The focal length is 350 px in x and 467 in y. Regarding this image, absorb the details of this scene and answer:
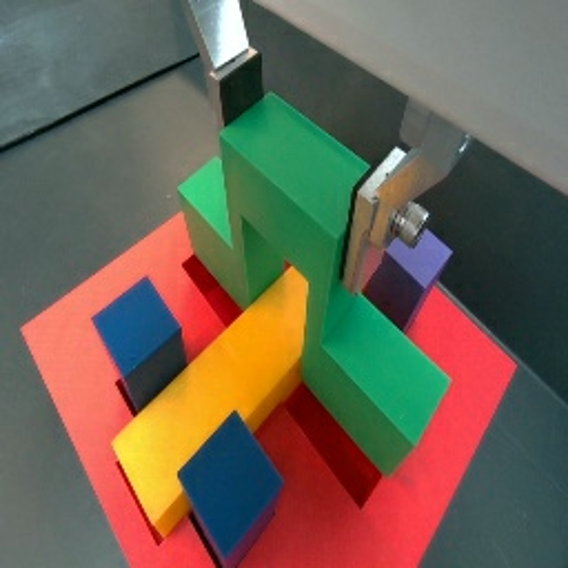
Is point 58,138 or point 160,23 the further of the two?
point 160,23

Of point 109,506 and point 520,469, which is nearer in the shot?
point 109,506

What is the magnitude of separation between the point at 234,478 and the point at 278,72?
356 millimetres

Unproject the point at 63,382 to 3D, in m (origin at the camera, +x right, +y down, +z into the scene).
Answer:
(-0.125, 0.043, 0.200)

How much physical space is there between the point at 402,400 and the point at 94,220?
0.980ft

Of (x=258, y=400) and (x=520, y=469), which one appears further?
(x=520, y=469)

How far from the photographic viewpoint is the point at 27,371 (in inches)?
10.07

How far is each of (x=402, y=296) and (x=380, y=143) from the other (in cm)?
17.5

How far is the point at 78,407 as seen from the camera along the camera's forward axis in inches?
7.66

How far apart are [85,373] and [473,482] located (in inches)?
10.56

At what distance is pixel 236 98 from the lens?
0.137 m

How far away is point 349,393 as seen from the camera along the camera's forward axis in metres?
0.159

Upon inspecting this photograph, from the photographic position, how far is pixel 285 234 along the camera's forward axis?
134mm

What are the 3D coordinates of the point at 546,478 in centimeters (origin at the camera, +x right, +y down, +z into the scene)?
(19.9, 10.8, 25.3)

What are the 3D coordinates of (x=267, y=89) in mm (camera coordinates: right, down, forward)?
(-13, -177, 420)

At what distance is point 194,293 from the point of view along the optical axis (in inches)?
9.22

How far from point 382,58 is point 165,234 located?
0.213 m

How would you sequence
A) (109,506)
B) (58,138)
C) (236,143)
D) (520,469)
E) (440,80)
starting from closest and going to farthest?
(440,80), (236,143), (109,506), (520,469), (58,138)

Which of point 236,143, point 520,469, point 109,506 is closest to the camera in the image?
point 236,143

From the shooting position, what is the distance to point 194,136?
1.276 feet

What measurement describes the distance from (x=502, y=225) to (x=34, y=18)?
0.480 meters

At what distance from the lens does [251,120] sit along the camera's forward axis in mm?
140

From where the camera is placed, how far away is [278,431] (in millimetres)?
198
